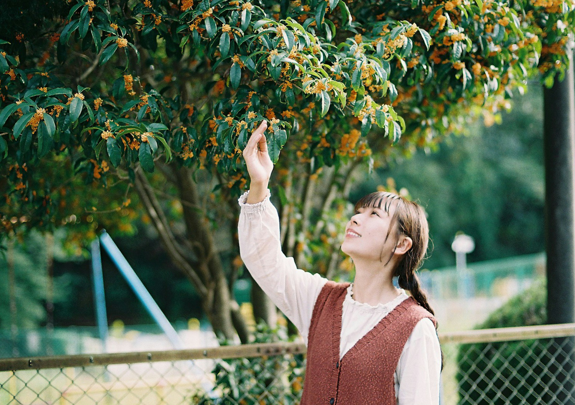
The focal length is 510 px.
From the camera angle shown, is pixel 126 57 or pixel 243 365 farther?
pixel 243 365

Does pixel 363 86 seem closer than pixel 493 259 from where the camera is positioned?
Yes

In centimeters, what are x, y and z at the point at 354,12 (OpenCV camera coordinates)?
(27, -77, 208)

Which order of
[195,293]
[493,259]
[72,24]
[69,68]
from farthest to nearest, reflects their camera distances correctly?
[493,259]
[195,293]
[69,68]
[72,24]

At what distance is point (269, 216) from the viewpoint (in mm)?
1505

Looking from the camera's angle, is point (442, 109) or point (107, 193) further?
point (107, 193)

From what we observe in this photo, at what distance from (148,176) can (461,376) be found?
2711 mm

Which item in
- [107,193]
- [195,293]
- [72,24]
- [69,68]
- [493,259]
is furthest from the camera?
[493,259]

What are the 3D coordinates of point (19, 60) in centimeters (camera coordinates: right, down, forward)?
(-93, -49, 178)

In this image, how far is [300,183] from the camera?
402 cm

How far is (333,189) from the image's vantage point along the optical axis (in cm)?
375

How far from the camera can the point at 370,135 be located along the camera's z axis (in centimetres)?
349

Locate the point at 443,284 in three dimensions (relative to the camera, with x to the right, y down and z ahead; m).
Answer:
(4.37, 2.29, 14.33)

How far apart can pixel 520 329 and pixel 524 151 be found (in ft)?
63.6

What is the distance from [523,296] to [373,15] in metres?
2.60

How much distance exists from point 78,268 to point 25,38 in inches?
608

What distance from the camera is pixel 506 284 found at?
1445cm

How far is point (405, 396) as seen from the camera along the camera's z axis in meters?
1.39

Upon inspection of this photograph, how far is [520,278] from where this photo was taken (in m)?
14.2

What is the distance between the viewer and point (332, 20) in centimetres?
214

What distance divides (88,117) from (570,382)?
2453mm

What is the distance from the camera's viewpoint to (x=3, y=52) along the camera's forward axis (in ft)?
4.83

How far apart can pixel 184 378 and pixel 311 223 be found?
2295 millimetres
